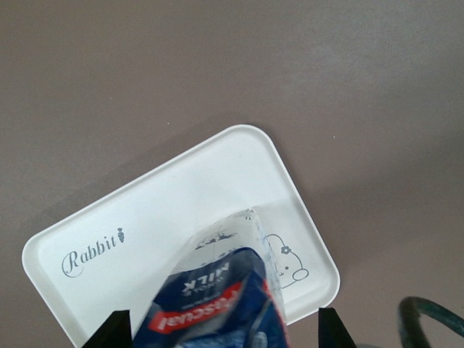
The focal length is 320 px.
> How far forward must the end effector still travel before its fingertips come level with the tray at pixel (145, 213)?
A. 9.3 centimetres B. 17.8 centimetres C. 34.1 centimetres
B.
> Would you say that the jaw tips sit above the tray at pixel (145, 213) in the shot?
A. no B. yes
A.
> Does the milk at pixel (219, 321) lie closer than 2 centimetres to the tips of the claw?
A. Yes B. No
B.
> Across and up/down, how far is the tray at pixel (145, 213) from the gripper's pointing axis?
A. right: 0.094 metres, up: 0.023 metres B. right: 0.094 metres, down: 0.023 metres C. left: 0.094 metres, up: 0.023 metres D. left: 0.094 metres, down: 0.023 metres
C.
